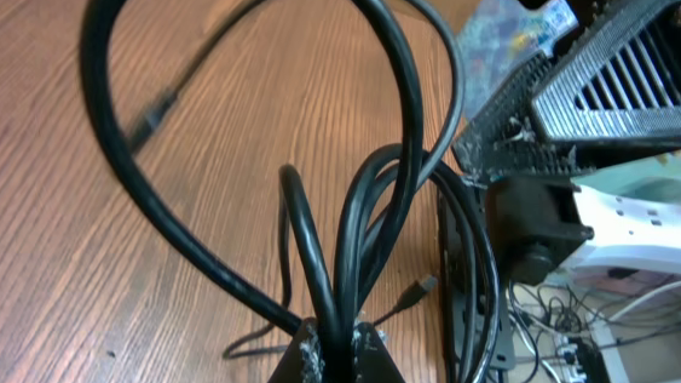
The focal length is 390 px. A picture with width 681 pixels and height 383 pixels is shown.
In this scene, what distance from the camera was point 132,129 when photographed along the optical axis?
17.63 inches

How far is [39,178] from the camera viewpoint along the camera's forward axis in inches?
15.11

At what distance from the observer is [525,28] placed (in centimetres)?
79.8

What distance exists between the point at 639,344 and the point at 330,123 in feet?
5.781

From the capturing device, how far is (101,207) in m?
0.385

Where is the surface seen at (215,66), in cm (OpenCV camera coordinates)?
(-17.1, -17.2, 54.6)

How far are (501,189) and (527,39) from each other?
24.04 inches

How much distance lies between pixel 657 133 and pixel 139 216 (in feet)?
1.332

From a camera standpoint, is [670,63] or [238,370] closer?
[670,63]

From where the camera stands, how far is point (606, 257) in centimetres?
32.2

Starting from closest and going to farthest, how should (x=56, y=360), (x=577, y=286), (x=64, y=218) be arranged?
(x=56, y=360)
(x=64, y=218)
(x=577, y=286)

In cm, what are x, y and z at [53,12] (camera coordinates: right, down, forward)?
(-37.0, -23.1, 51.4)

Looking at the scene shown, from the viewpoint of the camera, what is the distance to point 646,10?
129 mm

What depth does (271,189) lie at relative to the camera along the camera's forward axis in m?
0.456

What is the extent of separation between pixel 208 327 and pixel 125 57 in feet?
1.200

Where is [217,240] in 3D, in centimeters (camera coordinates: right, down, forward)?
(-12.6, 5.0, 40.2)

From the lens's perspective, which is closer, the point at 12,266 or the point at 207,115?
the point at 12,266

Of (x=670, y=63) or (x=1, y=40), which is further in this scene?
(x=1, y=40)

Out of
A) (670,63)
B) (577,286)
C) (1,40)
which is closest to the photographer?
(670,63)

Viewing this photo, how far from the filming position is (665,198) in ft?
3.717

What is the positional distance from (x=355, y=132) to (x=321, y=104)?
6.4 centimetres

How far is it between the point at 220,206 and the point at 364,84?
0.317m

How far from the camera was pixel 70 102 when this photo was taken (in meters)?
0.444
